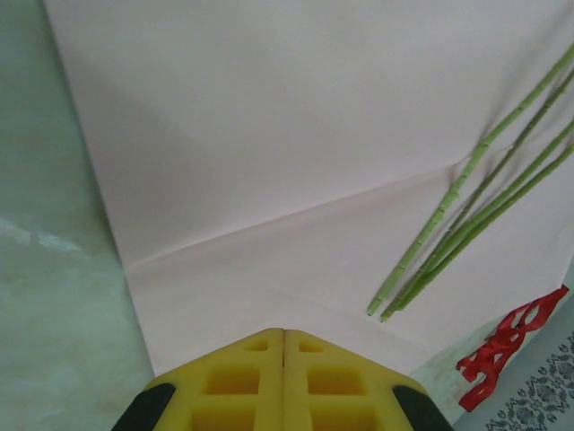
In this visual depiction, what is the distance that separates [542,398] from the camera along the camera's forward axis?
674 millimetres

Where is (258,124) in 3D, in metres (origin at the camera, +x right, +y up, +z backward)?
(-0.009, 0.038, -0.144)

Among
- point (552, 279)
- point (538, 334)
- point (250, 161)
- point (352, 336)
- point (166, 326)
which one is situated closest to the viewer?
point (250, 161)

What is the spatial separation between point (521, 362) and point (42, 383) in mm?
845

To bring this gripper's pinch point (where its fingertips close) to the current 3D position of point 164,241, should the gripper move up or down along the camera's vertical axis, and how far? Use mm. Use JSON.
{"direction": "up", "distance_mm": 25}

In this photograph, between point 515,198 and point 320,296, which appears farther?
point 515,198

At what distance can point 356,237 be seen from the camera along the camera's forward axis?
0.712 ft

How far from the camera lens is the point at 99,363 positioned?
0.534 feet

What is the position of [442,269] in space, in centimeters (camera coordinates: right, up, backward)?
(13.3, -4.2, -28.9)

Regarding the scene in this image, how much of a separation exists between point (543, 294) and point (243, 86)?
0.613 meters

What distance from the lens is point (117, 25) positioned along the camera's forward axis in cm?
10.3

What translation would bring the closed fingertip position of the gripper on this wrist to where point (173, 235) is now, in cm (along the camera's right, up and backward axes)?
(-4.6, 2.7, -5.6)

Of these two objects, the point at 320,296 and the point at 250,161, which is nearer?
the point at 250,161

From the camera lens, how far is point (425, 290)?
1.013ft

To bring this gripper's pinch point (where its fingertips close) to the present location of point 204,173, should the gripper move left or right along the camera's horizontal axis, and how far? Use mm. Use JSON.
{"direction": "left", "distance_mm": 32}

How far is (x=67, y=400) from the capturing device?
164 millimetres

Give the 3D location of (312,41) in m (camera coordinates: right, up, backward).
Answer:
(0.012, 0.069, -0.137)

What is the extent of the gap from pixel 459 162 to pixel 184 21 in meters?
0.196

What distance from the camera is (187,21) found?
112 millimetres

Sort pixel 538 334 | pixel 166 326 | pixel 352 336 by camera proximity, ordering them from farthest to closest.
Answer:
pixel 538 334 > pixel 352 336 > pixel 166 326

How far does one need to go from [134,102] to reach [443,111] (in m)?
0.166

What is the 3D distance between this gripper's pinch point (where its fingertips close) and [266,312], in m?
0.118

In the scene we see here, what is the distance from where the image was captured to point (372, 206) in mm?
210

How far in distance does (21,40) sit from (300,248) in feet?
0.472

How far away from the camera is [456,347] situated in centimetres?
44.3

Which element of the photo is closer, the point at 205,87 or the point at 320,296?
the point at 205,87

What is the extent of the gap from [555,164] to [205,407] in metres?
0.373
